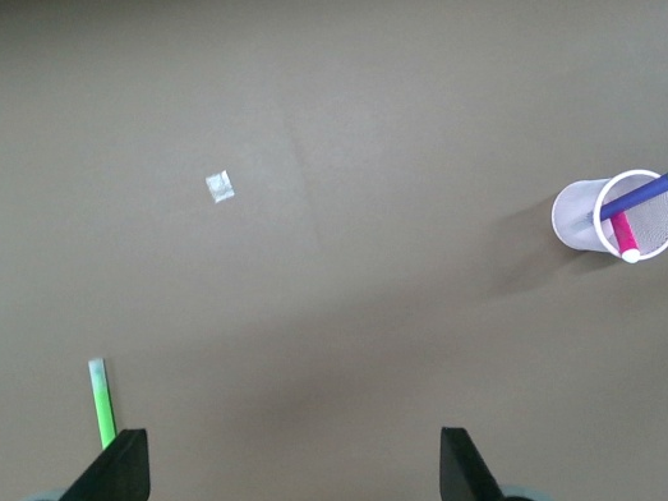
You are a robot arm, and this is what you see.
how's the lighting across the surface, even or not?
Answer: uneven, with soft shadows
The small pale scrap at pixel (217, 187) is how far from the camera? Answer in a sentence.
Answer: The range from the camera to the small pale scrap at pixel (217, 187) is 0.556 m.
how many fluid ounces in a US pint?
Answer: There are 16 US fluid ounces in a US pint.
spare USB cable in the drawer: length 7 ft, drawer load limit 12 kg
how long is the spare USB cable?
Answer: The spare USB cable is 7 ft long.
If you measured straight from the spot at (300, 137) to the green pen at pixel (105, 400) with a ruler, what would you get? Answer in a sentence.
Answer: The spot at (300, 137) and the green pen at pixel (105, 400) are 0.371 m apart.
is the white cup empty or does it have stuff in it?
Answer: has stuff in it
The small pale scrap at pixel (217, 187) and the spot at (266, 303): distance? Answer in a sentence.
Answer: distance from the small pale scrap at pixel (217, 187) to the spot at (266, 303) is roughly 0.143 m
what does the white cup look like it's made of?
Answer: mesh, probably metal
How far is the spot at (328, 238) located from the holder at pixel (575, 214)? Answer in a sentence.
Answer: Going straight from the spot at (328, 238) to the holder at pixel (575, 214) covers 0.269 m.
